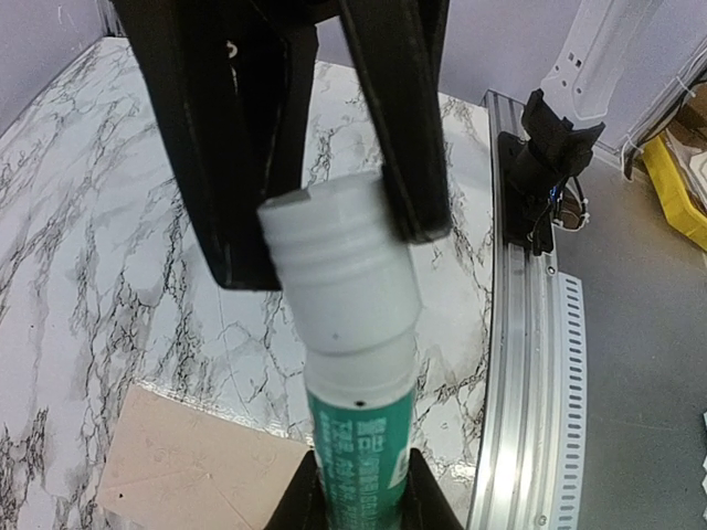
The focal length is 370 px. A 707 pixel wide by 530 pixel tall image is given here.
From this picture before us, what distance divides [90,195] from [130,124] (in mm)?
119

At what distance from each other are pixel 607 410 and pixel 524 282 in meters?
0.18

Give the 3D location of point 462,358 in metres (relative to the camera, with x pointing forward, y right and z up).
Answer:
(0.331, 0.094, -0.079)

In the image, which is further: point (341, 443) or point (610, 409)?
point (610, 409)

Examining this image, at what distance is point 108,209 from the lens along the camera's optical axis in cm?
33.3

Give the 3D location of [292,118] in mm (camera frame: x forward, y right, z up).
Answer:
(73, -14, 32)

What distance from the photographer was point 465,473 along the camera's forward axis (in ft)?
0.92

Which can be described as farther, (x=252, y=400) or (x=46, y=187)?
(x=46, y=187)

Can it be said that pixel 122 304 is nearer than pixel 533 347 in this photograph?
Yes

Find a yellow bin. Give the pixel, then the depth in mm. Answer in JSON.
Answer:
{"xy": [674, 188], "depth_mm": 479}

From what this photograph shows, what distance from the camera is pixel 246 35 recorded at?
71 mm

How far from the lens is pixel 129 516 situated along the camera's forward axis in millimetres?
215

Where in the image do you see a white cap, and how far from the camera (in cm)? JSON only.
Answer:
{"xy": [337, 265], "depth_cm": 4.4}

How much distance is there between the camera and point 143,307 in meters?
0.30

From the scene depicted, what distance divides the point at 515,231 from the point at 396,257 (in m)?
0.40

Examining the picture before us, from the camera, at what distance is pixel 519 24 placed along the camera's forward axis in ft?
1.46

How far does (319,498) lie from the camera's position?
0.08 metres

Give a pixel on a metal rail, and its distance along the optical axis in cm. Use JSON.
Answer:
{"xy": [519, 364], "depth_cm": 33.9}

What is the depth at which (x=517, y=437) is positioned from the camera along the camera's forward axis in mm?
306

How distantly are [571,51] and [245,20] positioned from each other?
334mm
